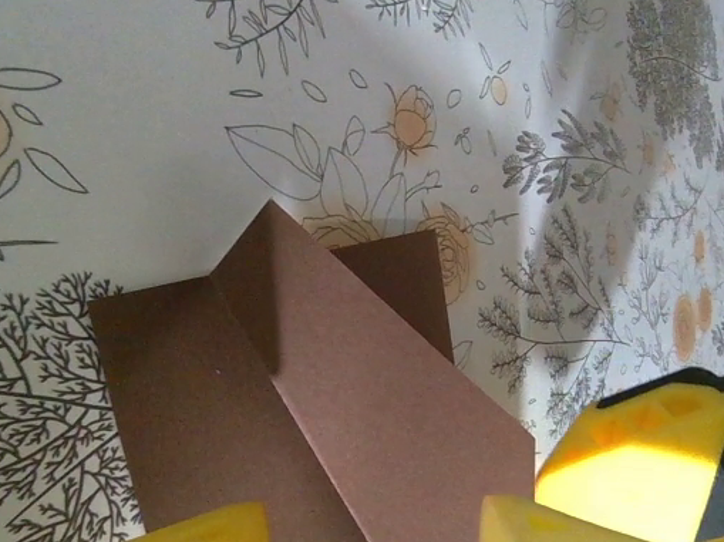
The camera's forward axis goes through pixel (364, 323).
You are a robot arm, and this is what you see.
Using a camera-centered coordinate system with x right, y down, z forward, where is the printed orange rose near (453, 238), in inches?
Answer: (1.0, -1.0, 6.5)
